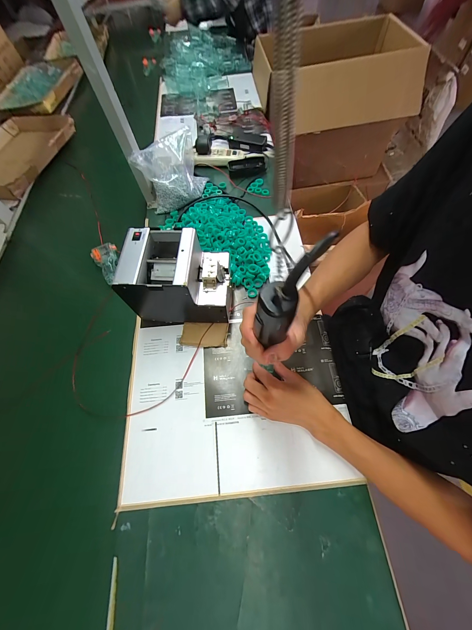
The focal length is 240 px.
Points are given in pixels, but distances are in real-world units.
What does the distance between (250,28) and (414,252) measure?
1470mm

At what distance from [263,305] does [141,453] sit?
14.22 inches

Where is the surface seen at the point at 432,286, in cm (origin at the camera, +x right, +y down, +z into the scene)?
(24.0, -3.4, 29.0)

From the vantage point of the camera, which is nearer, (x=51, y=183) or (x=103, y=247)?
(x=103, y=247)

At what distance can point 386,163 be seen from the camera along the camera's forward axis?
1.241 metres

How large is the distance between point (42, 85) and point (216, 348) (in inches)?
52.76

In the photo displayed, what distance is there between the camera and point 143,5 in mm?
1240

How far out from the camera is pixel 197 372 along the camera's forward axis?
461 millimetres

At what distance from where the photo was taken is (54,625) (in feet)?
1.567

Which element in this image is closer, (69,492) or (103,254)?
(103,254)

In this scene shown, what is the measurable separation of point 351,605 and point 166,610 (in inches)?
9.75

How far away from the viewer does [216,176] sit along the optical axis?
2.357 ft

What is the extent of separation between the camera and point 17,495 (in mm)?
627

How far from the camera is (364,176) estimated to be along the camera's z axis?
1.159 metres

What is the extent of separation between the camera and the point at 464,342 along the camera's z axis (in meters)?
0.257

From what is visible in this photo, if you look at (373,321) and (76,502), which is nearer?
(373,321)

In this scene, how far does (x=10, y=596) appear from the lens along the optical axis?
493 millimetres

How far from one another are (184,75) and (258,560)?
1.429 meters

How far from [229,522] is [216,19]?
1.719 meters

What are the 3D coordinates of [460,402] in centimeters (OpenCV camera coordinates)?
(24.2, 9.5, 25.6)

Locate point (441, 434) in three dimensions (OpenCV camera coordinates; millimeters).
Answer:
(250, 145, 288)

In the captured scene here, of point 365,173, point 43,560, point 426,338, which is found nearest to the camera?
point 426,338

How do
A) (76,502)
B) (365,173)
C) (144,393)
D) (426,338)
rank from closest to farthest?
(426,338) → (144,393) → (76,502) → (365,173)
